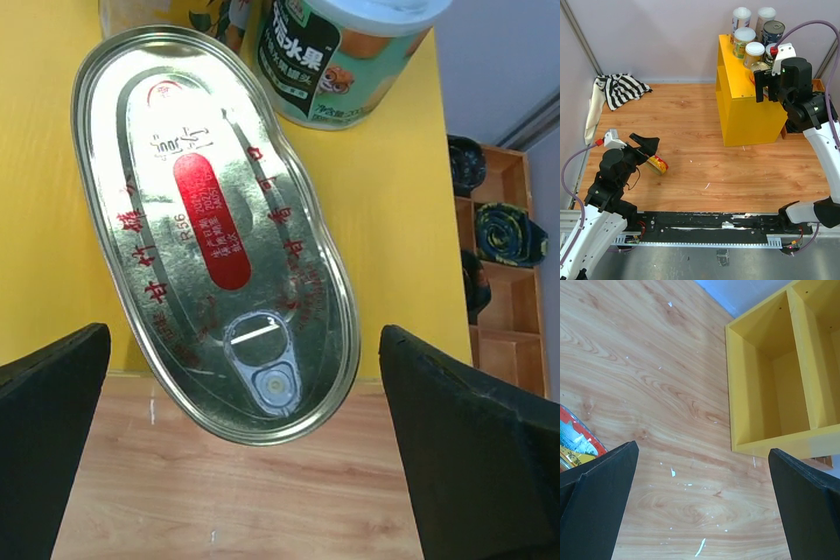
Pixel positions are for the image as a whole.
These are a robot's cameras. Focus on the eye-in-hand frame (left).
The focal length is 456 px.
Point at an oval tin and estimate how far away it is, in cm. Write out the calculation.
Position in the image: (214, 223)
Edge pixels: (134, 31), (291, 438)
Size in pixels = sqrt((291 - 134)^2 + (438 - 31)^2) = 436 px
Actual size ≈ 14.4 cm
Distance = focal length * actual size / size in pixels = 456 * 14.4 / 436 = 15.1 cm
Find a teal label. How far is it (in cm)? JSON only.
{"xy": [343, 64], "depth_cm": 16.9}
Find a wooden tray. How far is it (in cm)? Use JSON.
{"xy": [528, 280], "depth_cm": 57.4}
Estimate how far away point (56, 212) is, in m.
0.180
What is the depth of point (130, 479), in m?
0.468
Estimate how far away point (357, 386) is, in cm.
18.6
